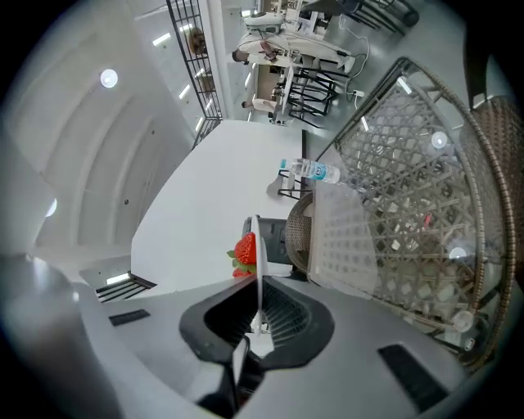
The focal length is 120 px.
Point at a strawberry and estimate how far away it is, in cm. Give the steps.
Location: (244, 249)
Edge pixels: (245, 236), (245, 264)
Size in the image = 264 - 236 = 28 px
Actual size ≈ 3.1 cm
Distance = focal length × actual size / size in the image = 120 × 3.1 / 28 = 13.3 cm
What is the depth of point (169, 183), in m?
2.147
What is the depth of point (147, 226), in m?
1.978
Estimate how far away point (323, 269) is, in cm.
42.1
